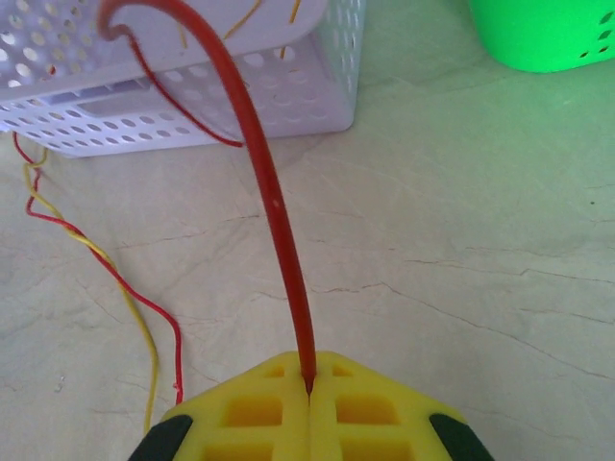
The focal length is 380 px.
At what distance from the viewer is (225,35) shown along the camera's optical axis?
0.933 feet

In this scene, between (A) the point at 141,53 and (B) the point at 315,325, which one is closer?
(B) the point at 315,325

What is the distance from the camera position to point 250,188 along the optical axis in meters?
0.23

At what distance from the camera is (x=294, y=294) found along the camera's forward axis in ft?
0.24

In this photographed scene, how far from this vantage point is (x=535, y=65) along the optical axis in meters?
0.18

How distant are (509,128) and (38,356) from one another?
1.012ft

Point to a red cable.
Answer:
(270, 192)

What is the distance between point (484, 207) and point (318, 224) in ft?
0.27

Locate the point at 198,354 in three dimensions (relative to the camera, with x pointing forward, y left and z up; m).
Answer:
(0.202, 0.056, -0.066)

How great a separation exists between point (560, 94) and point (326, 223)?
0.13 meters

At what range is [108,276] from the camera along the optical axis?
245 mm

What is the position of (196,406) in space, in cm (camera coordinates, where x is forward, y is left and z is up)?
(6.7, 1.9, -3.1)

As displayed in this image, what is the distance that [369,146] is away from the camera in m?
0.21

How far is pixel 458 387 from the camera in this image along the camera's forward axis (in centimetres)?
15.5

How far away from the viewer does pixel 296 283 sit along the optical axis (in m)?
0.07

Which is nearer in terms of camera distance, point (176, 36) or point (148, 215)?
point (148, 215)

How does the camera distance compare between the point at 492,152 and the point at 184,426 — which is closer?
the point at 184,426

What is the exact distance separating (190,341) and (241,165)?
0.11 metres
